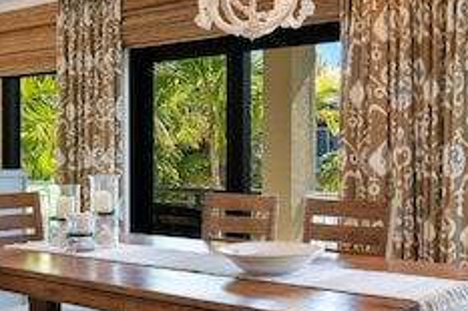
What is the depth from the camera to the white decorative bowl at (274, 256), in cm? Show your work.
Edges: (214, 252), (323, 252)
Physical size across the line of sight ~ 34.6 cm
Apparent size = 323 - 214 = 109 px
Focal length ~ 770 px
Depth = focal length * physical size / apparent size = 770 * 34.6 / 109 = 244.4 cm
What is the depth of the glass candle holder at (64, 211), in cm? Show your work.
Edges: (65, 183), (63, 247)
Physical size across the line of sight ~ 25.4 cm
Apparent size = sqrt((65 - 63)**2 + (247 - 183)**2) = 64 px
Depth = focal length * physical size / apparent size = 770 * 25.4 / 64 = 305.6 cm
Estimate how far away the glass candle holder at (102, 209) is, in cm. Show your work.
Edges: (104, 173), (105, 246)
Physical size across the line of sight ~ 29.0 cm
Apparent size = sqrt((105 - 104)**2 + (246 - 173)**2) = 73 px
Depth = focal length * physical size / apparent size = 770 * 29.0 / 73 = 305.9 cm
